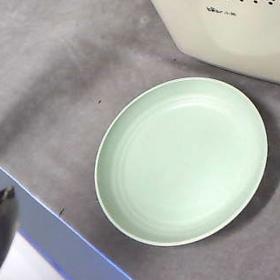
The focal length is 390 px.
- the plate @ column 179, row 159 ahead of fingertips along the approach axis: 283 mm
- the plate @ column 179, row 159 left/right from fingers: right by 27 mm
